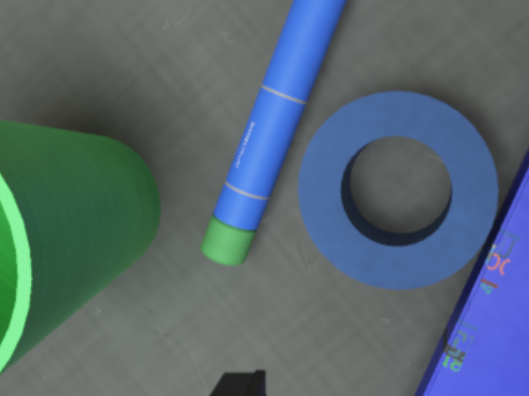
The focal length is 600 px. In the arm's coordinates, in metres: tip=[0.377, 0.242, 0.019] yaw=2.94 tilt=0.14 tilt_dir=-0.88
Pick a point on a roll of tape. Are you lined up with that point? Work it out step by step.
Roll of tape: at (374, 243)
Going straight down, the gripper lands at: (429, 286)
Error right in the image ≈ -0.016 m
Error up in the image ≈ 0.017 m
Image right, in the arm's axes = (cos(yaw), sin(yaw)) = (cos(2.94), sin(2.94)) = (-0.980, 0.200)
Image up, in the arm's axes = (-sin(yaw), cos(yaw)) = (-0.200, -0.980)
Move = error right × image right + error up × image up = -0.016 × (-0.980, 0.200) + 0.017 × (-0.200, -0.980) = (0.012, -0.020) m
Target = tip + move = (0.377, 0.242) + (0.012, -0.020) = (0.389, 0.222) m
Distance to move = √(0.012² + (-0.020)²) = 0.023 m
Lined up (within 0.02 m)? 0.023 ≥ 0.02, so no
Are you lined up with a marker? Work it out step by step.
Marker: at (290, 76)
Going straight down, the gripper lands at: (429, 286)
Error right in the image ≈ -0.042 m
Error up in the image ≈ 0.066 m
Image right, in the arm's axes = (cos(yaw), sin(yaw)) = (cos(2.94), sin(2.94)) = (-0.980, 0.200)
Image up, in the arm's axes = (-sin(yaw), cos(yaw)) = (-0.200, -0.980)
Move = error right × image right + error up × image up = -0.042 × (-0.980, 0.200) + 0.066 × (-0.200, -0.980) = (0.028, -0.073) m
Target = tip + move = (0.377, 0.242) + (0.028, -0.073) = (0.405, 0.169) m
Distance to move = √(0.028² + (-0.073)²) = 0.078 m
Lined up (within 0.02 m)? 0.078 ≥ 0.02, so no
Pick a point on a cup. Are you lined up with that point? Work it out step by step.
Cup: at (58, 234)
Going straight down, the gripper lands at: (429, 286)
Error right in the image ≈ -0.082 m
Error up in the image ≈ 0.028 m
Image right, in the arm's axes = (cos(yaw), sin(yaw)) = (cos(2.94), sin(2.94)) = (-0.980, 0.200)
Image up, in the arm's axes = (-sin(yaw), cos(yaw)) = (-0.200, -0.980)
Move = error right × image right + error up × image up = -0.082 × (-0.980, 0.200) + 0.028 × (-0.200, -0.980) = (0.075, -0.044) m
Target = tip + move = (0.377, 0.242) + (0.075, -0.044) = (0.452, 0.198) m
Distance to move = √(0.075² + (-0.044)²) = 0.087 m
Lined up (within 0.02 m)? 0.087 ≥ 0.02, so no
